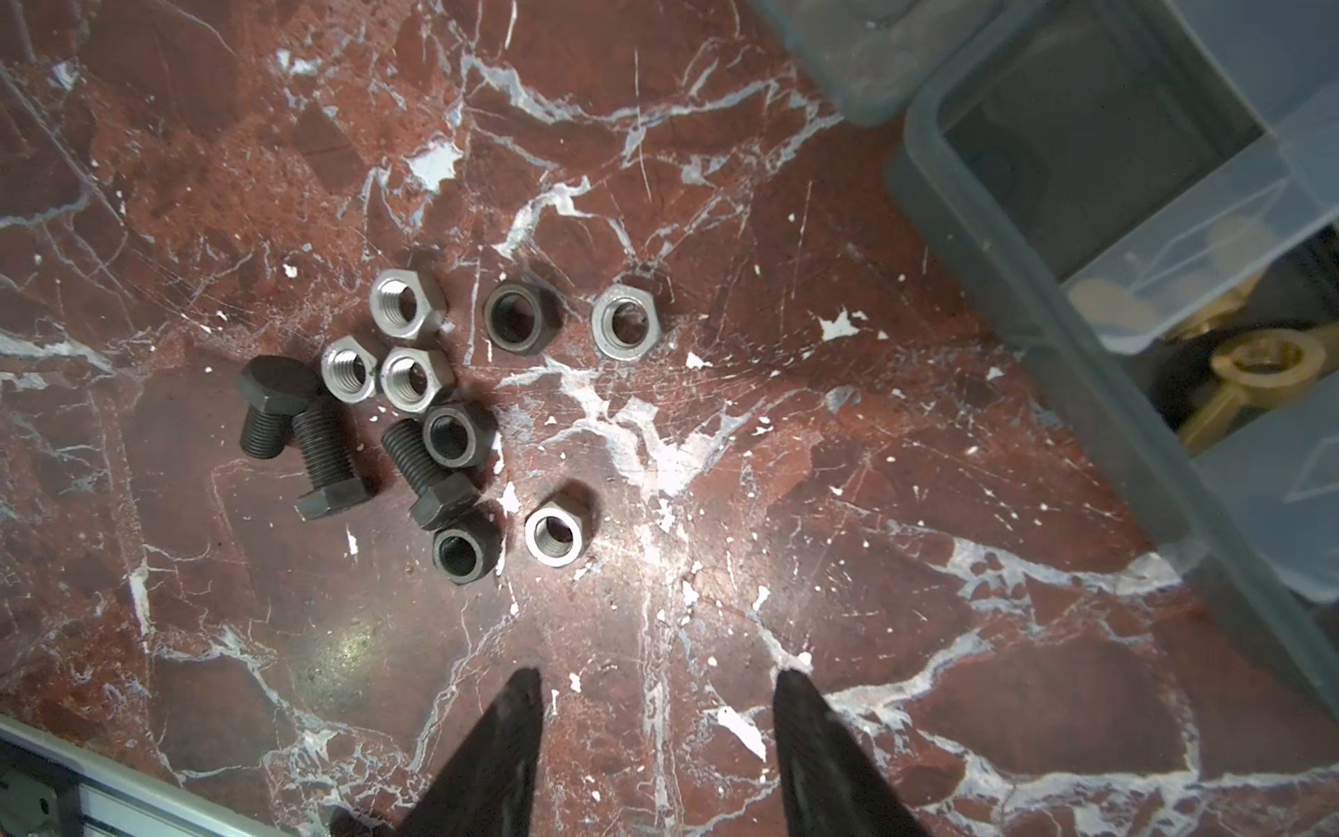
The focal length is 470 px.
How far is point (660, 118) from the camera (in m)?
0.162
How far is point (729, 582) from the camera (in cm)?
18.8
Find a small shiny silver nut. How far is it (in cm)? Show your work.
Pixel: (406, 300)
Opposite edges: (369, 296), (444, 314)
Size in pixels = √((444 - 369)² + (314 - 296)²) = 77 px
Physical size ≈ 2.9 cm
Depth = focal length × physical size / size in pixels = 470 × 2.9 / 77 = 17.7 cm
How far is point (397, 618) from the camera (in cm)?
22.2
